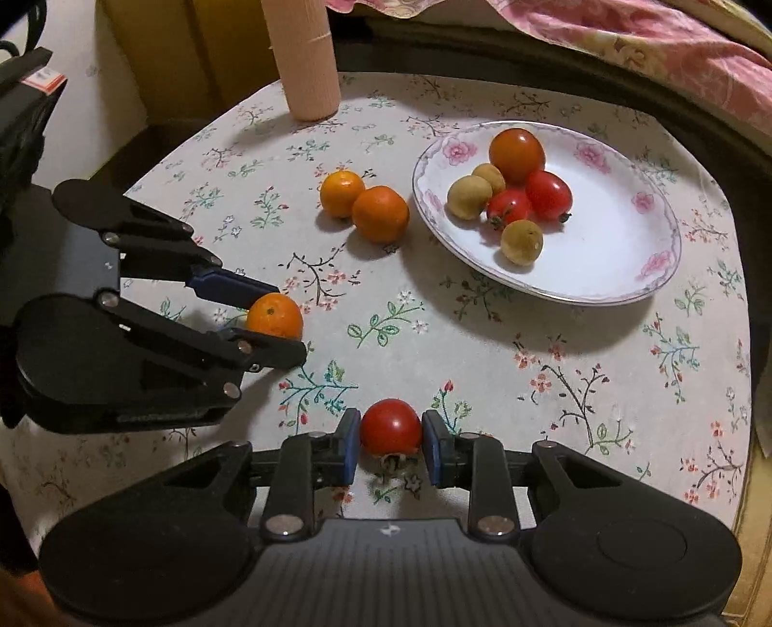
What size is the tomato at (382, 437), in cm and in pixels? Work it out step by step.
Real size ≈ 2.5 cm
Edge pixels: (364, 451), (416, 413)
Size in the image = √((416 − 364)² + (451 − 413)²) = 64 px
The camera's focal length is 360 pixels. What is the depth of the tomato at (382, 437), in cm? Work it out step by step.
Depth = focal length × real size ÷ size in the image = 360 × 2.5 ÷ 64 = 14.1 cm
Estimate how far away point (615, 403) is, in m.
0.16
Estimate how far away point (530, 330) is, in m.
0.19
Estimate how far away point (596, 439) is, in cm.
15.4
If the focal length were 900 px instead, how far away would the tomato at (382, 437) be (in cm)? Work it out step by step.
Depth = focal length × real size ÷ size in the image = 900 × 2.5 ÷ 64 = 35.2 cm
